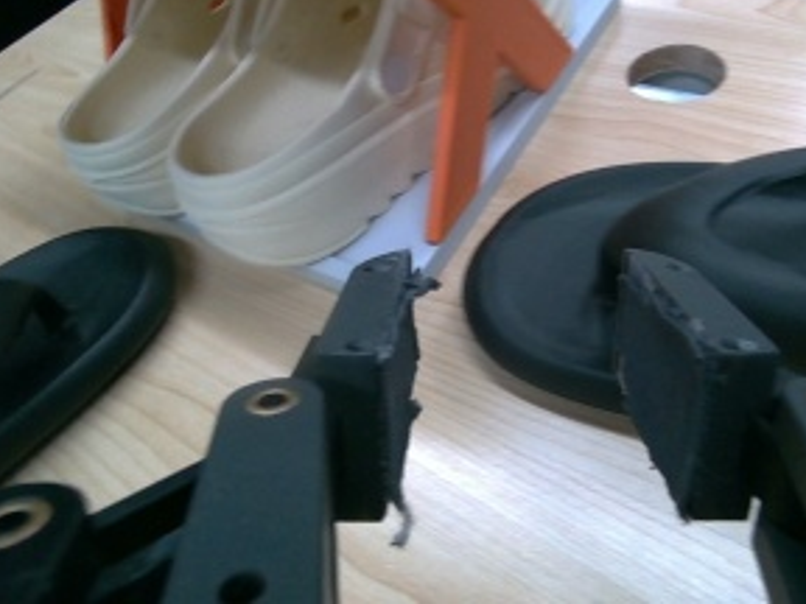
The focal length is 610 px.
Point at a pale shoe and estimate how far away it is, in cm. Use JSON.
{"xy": [303, 144], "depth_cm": 24.1}
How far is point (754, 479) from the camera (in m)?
0.076
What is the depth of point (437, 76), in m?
0.277
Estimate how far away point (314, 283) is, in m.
0.281
